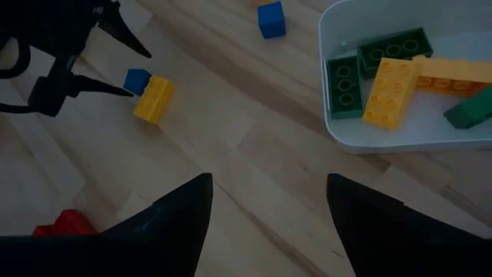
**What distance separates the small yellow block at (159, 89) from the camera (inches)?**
It's roughly 13.8 inches from the lens.

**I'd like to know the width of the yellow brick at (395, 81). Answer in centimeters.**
3.5 centimeters, roughly.

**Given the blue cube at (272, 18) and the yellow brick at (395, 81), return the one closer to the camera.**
That would be the yellow brick.

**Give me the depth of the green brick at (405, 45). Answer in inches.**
The camera is 10.2 inches from the green brick at (405, 45).

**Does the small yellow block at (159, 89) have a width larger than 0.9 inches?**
yes

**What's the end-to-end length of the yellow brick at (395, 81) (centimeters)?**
Estimated 6.3 centimeters.

